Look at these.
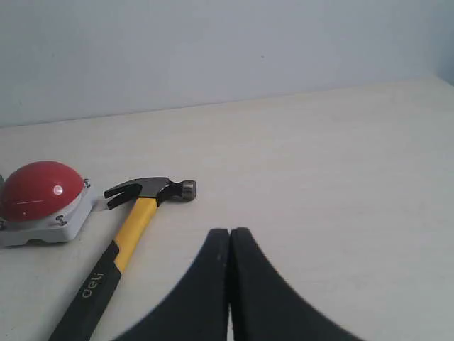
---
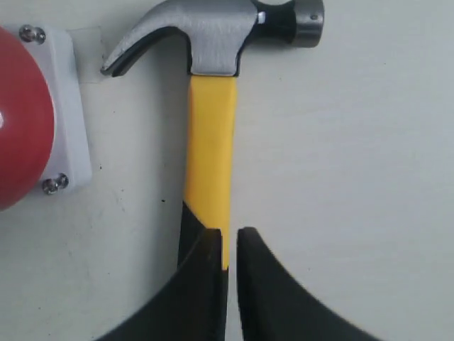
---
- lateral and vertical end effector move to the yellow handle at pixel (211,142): left 9 mm; up 18 mm
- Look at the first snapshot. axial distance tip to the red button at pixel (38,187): 238 mm
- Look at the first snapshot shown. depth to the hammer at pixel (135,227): 369 mm
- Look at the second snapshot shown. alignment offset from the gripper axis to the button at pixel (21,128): left 87 mm; up 33 mm
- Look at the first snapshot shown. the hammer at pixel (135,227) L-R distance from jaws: left 95 mm
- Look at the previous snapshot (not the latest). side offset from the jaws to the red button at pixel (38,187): left 196 mm
